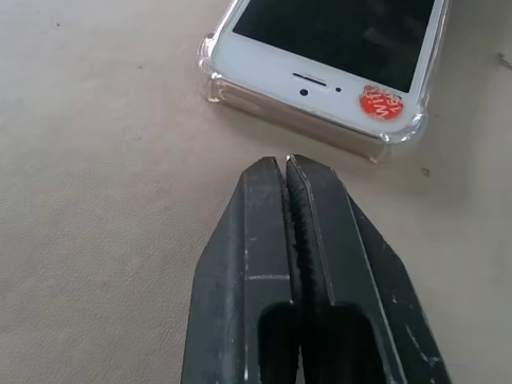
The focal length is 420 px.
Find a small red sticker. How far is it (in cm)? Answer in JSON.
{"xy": [381, 105], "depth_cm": 10.8}
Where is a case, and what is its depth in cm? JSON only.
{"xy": [381, 147], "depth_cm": 10.5}
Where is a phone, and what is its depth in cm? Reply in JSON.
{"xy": [324, 43], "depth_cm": 11.9}
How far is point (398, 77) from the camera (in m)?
0.11
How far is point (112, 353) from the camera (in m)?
0.08
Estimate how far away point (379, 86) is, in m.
0.11
